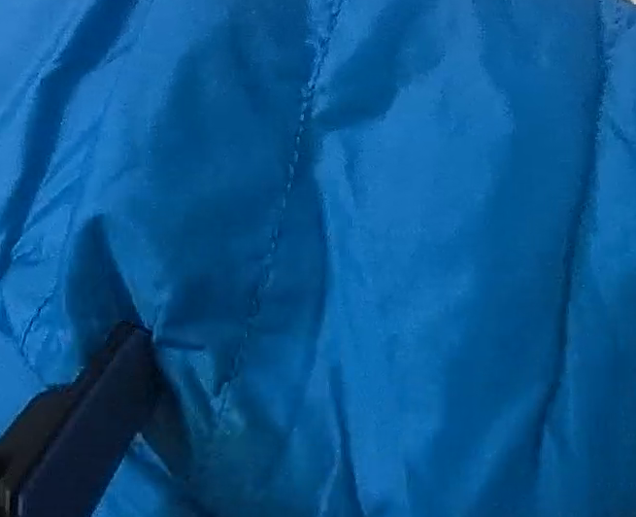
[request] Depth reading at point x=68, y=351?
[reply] 126 millimetres
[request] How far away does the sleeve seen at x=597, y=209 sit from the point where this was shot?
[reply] 115 millimetres
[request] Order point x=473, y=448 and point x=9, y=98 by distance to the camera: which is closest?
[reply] point x=473, y=448
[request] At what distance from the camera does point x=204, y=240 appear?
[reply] 120 millimetres
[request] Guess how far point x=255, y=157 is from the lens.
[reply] 123 millimetres
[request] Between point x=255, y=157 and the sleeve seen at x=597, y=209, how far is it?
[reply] 73 millimetres
